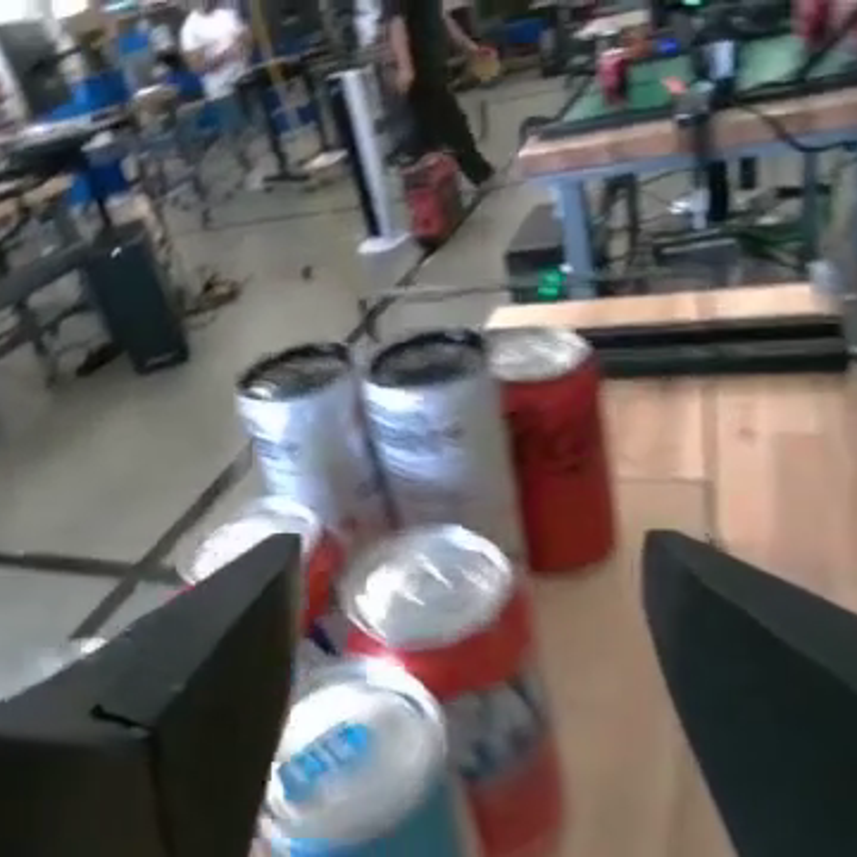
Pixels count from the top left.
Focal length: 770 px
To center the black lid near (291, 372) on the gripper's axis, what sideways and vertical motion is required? Left by 0.064 m / down by 0.037 m
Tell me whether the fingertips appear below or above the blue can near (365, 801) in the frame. Above
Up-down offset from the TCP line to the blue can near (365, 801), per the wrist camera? Down by 0.082 m
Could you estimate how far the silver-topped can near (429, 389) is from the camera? 0.312 m
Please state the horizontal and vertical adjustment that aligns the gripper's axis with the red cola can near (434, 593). Left by 0.003 m / down by 0.078 m
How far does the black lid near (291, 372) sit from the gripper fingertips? 0.252 m
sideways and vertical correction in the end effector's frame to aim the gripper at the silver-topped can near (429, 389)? Left by 0.003 m / down by 0.033 m
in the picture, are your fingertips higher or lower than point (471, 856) Higher
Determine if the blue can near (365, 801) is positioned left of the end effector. Yes
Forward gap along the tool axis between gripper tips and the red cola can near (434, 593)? 0.122 m
